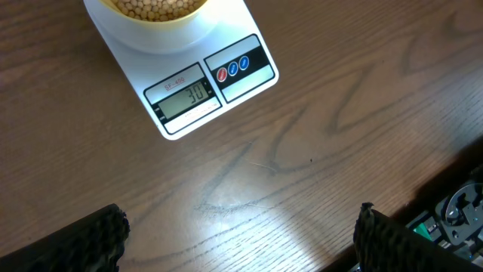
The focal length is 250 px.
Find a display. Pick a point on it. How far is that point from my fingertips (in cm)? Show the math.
Where the fingertips would meet: pixel (241, 223), depth ≈ 9.5 cm
Display: pixel (193, 94), depth ≈ 27.0 cm
Forward = object depth − fingertip depth = 27.0 − 9.5 = 17.5 cm
Right of the fingertips ≈ -5.4 cm
Down from the fingertips ≈ -7.9 cm
Distance = √(forward² + right² + down²) = √(17.5² + (-5.4)² + (-7.9)²) = 19.9 cm
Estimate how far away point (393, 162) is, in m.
0.34
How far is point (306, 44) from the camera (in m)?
0.31
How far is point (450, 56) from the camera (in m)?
0.36
